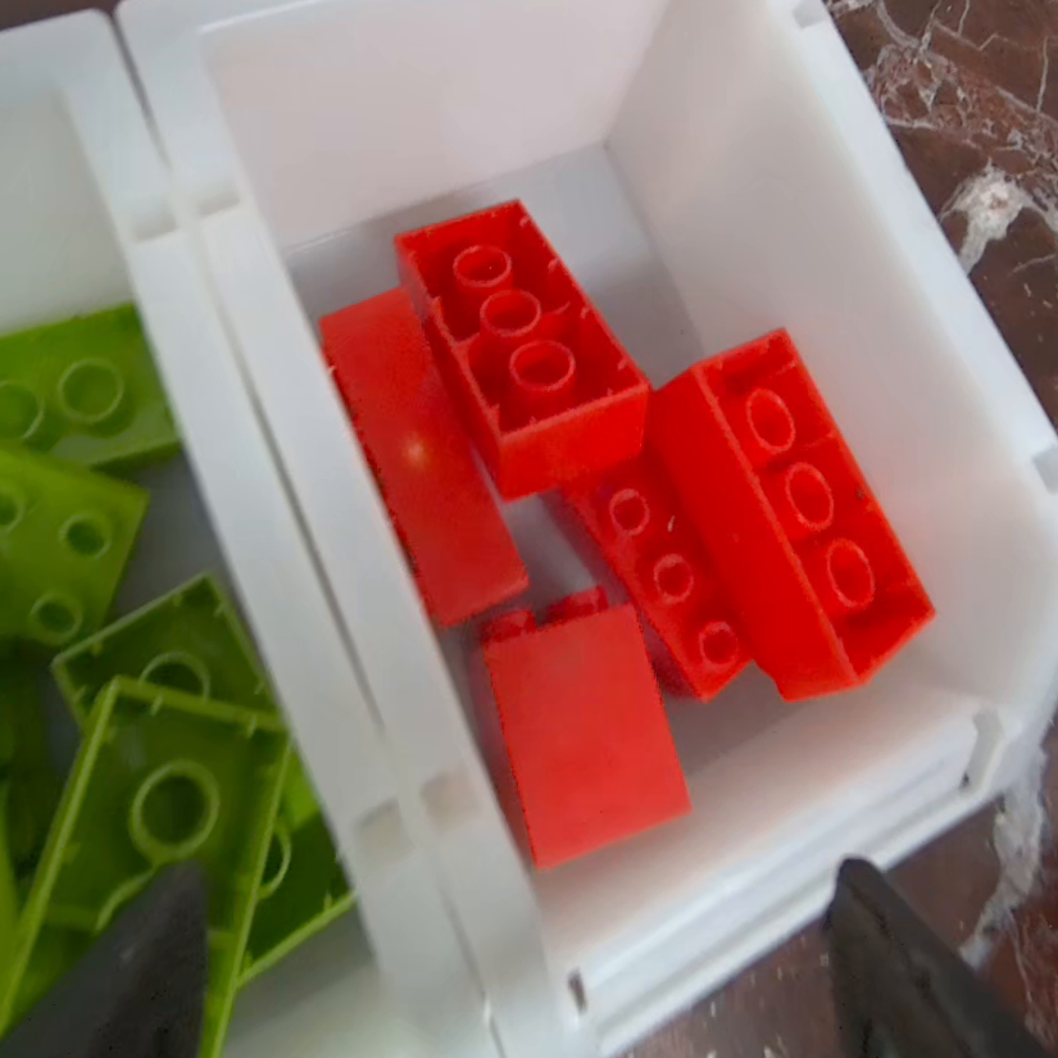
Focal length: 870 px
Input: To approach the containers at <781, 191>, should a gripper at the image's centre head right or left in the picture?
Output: Right.
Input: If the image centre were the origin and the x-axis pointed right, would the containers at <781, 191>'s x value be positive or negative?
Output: Positive.
